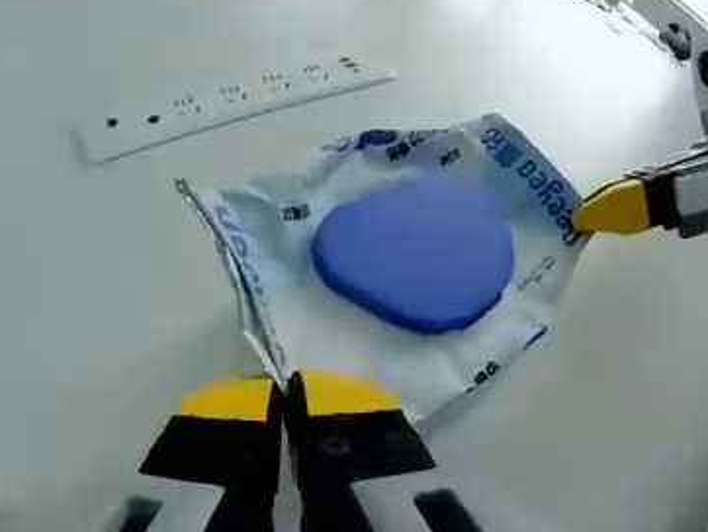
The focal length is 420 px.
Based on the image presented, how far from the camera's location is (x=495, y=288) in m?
0.180

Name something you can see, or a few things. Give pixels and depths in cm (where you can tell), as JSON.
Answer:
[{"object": "white table", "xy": [2, 251], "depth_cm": 18.9}, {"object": "clear plastic bag", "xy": [405, 265]}]

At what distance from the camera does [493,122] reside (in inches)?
8.97

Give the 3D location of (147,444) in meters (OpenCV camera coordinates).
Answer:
(-0.095, 0.093, 0.172)

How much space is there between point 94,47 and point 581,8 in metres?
1.113

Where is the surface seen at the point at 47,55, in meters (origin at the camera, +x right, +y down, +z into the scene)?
(-0.295, -0.195, 0.281)

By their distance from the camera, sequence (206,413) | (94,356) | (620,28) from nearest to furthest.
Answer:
(206,413) < (94,356) < (620,28)

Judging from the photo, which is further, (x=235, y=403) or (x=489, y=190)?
(x=489, y=190)

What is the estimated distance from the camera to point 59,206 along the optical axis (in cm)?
21.7

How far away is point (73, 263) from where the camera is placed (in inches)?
8.01

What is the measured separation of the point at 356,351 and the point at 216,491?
72 millimetres

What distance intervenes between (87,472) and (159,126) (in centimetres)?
24.3

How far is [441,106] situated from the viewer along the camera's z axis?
0.370 metres

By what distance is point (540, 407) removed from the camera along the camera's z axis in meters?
0.238

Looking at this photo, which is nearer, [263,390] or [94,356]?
[263,390]

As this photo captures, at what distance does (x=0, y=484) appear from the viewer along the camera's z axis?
5.16 inches

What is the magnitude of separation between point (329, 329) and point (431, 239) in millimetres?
69

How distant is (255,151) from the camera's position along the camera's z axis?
0.929 feet
